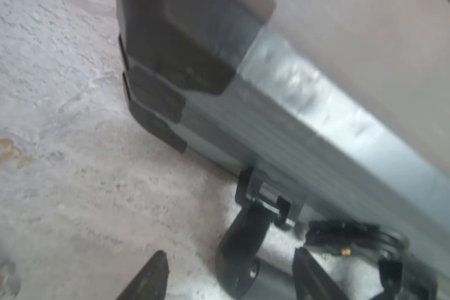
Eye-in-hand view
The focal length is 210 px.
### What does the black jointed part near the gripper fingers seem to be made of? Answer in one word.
Plastic

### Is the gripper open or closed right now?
The gripper looks open, with a gap between its two dark fingers.

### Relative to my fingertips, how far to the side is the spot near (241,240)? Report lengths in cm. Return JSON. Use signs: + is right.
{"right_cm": 0.6}

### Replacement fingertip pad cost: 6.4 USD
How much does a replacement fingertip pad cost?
A replacement fingertip pad costs 6.4 USD.

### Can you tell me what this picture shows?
A blurry close-up shows a large grey, box-like object with dark corner pieces on a mottled pale surface, with a black jointed part and a dark coil beside it and two dark gripper fingertips at the bottom edge.

